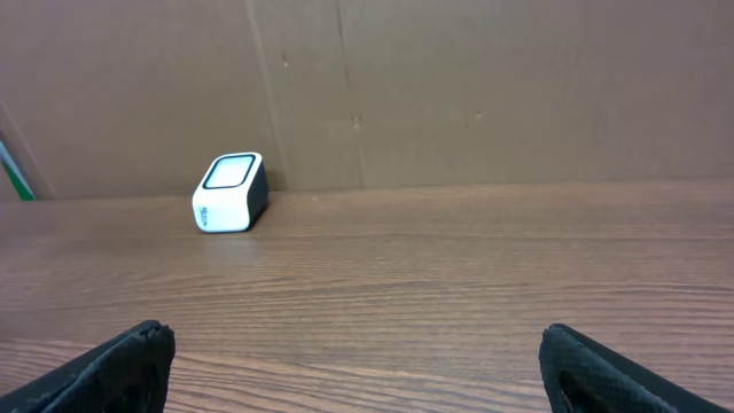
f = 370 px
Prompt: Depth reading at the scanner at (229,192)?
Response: 22 inches

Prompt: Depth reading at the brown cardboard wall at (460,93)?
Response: 22 inches

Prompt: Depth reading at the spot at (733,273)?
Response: 14 inches

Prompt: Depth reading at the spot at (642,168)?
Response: 21 inches

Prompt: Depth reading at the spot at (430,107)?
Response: 23 inches

